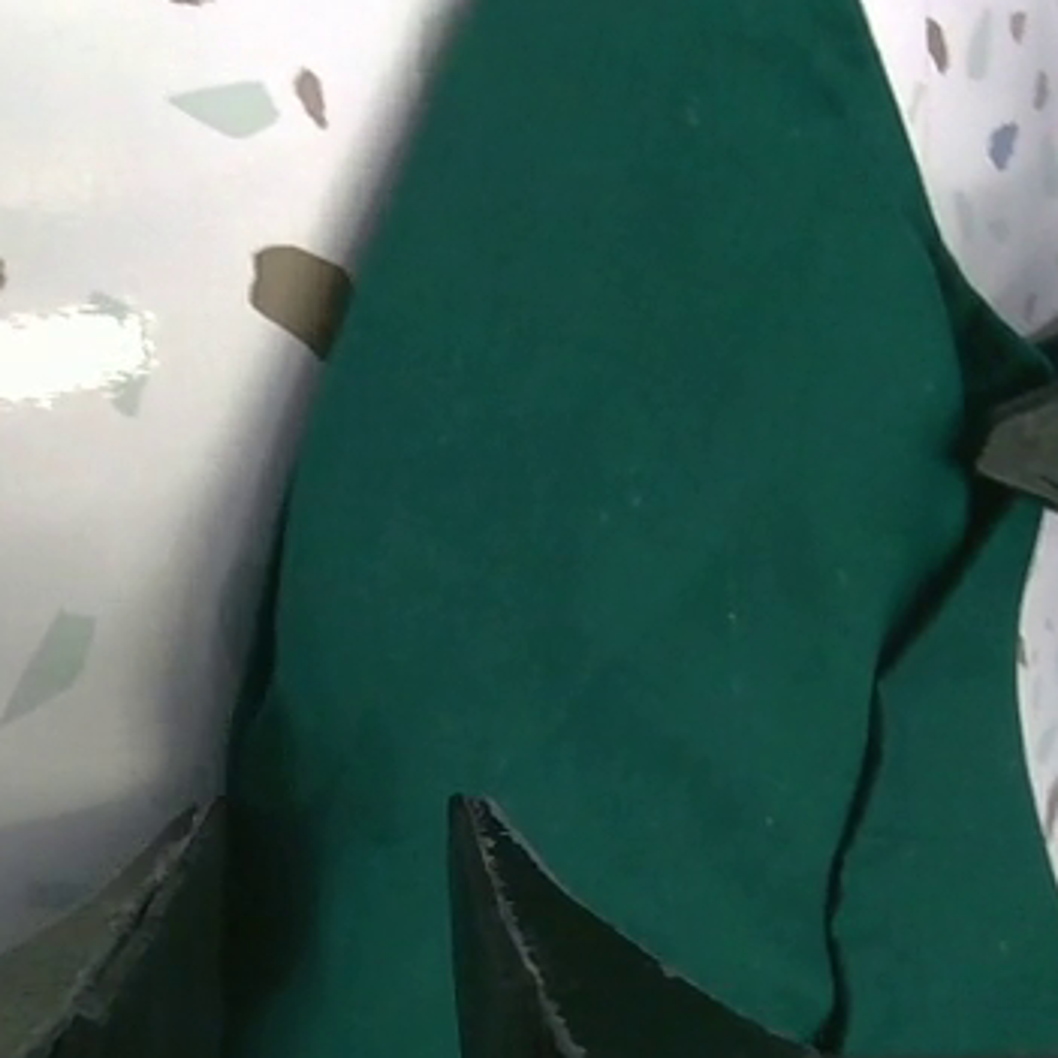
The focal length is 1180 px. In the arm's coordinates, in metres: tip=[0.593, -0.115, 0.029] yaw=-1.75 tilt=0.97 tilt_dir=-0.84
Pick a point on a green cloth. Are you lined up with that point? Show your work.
Green cloth: pixel (628, 483)
Where the gripper would land if lowered vertically: (291, 789)
Gap right in the picture ~ 0.072 m
Gap up in the picture ~ 0.039 m
Picture right, in the arm's axes = (cos(yaw), sin(yaw)) = (cos(-1.75), sin(-1.75)) = (-0.178, -0.984)
Picture up, in the arm's axes = (-sin(yaw), cos(yaw)) = (0.984, -0.178)
Move = gap right * picture right + gap up * picture up = 0.072 * (-0.178, -0.984) + 0.039 * (0.984, -0.178) = (0.026, -0.078) m
Goal = tip + move = (0.593, -0.115) + (0.026, -0.078) = (0.619, -0.193) m
Distance to move = sqrt(0.026**2 + (-0.078)**2) = 0.082 m
Lined up (within 0.02 m)? 0.082 >= 0.02, so no
